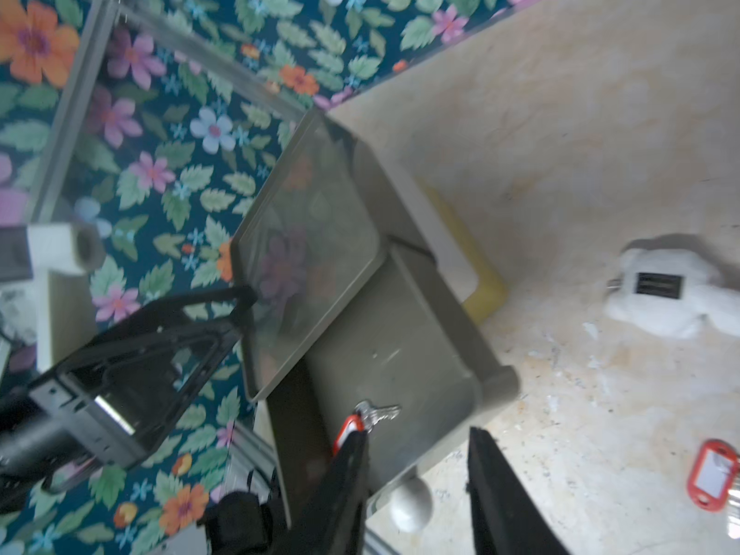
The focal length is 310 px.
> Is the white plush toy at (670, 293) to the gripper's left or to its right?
right
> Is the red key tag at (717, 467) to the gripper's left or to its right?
right
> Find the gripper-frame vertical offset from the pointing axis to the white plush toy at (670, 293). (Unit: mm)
down by 36 mm
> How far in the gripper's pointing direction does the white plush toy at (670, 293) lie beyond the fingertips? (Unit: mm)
150 mm
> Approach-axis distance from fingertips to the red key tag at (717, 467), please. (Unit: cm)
8.9 cm
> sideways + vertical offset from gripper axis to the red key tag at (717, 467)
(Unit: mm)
right by 235 mm, down by 145 mm
